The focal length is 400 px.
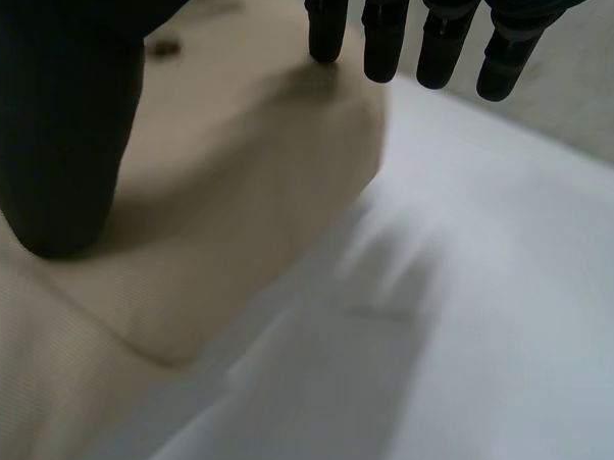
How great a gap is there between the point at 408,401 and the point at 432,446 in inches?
0.75

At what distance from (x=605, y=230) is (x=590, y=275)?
12.0cm

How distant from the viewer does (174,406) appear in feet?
0.468

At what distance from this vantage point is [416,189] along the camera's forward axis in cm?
33.9

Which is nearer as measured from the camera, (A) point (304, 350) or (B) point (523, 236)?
(A) point (304, 350)

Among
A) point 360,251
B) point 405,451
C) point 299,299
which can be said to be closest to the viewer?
point 405,451

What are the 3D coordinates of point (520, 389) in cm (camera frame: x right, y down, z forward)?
(10.3, 7.7, 19.4)

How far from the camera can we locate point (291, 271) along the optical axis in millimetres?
216

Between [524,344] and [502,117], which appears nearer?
[524,344]

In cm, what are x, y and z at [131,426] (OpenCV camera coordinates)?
(-5.9, 6.6, 13.4)

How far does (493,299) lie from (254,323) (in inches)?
5.93

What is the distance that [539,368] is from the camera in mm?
208

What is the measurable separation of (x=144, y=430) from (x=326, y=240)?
14.4 cm

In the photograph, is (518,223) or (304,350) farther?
(518,223)

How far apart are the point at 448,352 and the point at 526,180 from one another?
12.57 inches

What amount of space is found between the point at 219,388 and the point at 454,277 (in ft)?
0.531

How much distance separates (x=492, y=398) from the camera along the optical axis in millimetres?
184

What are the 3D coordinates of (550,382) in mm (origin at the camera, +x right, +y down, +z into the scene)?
(123, 77, 202)

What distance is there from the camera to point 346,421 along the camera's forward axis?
6.15 inches

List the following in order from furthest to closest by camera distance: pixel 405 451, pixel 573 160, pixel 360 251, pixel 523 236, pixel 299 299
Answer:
pixel 573 160
pixel 523 236
pixel 360 251
pixel 299 299
pixel 405 451

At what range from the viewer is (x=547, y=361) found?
21.4 cm

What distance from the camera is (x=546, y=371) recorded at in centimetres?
20.7

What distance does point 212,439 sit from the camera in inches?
5.41
